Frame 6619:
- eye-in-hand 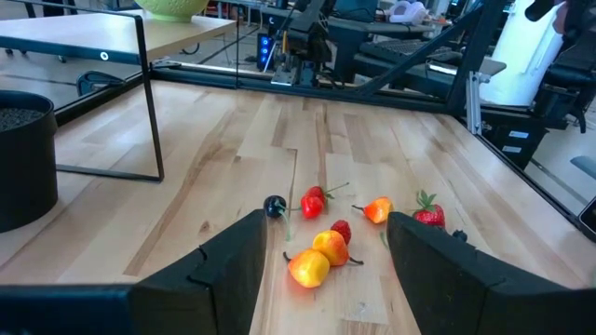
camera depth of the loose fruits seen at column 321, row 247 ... 27.4 centimetres
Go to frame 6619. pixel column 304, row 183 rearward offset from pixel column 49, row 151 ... 11.7 centimetres
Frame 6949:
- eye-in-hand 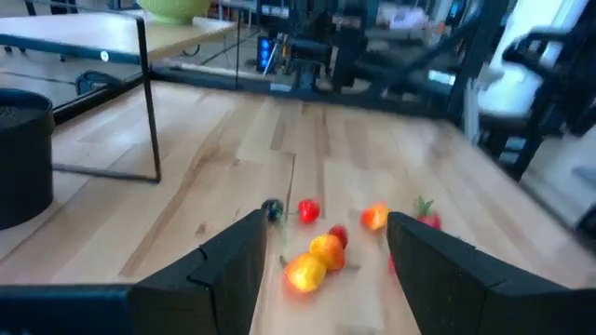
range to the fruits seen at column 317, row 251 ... 27.1 centimetres
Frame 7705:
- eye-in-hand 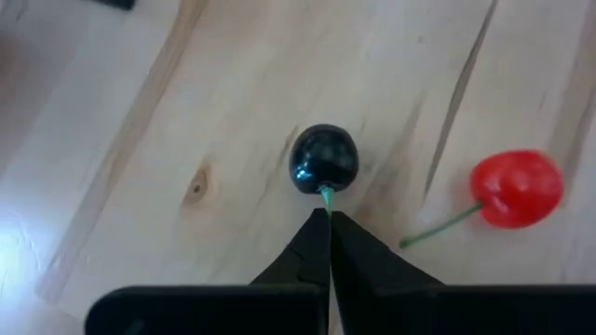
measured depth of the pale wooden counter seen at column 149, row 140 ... 13.2 centimetres
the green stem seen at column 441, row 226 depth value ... 10.7 centimetres
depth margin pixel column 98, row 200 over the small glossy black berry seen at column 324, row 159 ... 3.2 centimetres
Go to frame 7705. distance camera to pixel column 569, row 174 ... 10.4 centimetres
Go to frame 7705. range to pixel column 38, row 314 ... 12.3 centimetres
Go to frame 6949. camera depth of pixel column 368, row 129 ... 59.3 centimetres
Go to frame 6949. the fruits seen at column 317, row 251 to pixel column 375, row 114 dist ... 47.1 centimetres
